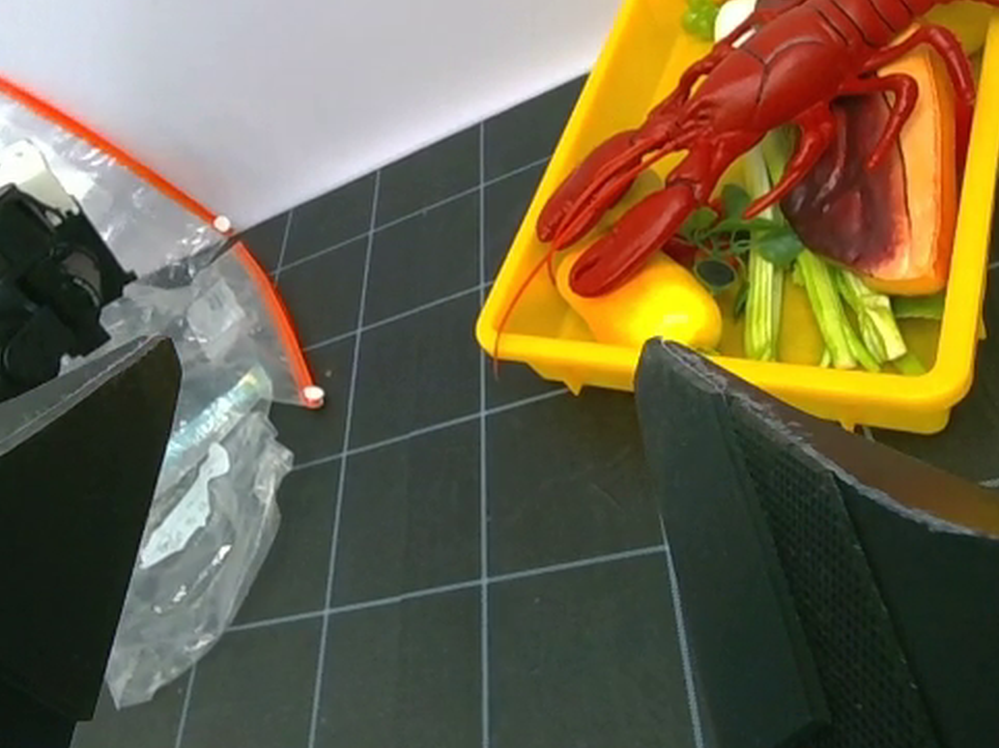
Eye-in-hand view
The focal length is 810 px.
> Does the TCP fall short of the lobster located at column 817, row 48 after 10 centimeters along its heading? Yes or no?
yes
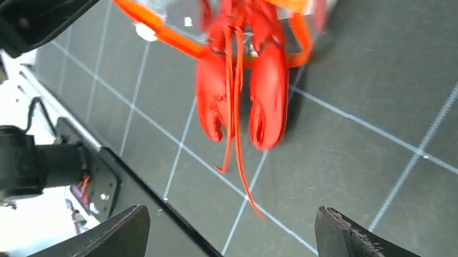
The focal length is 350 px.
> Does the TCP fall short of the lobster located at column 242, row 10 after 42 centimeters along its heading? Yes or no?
no
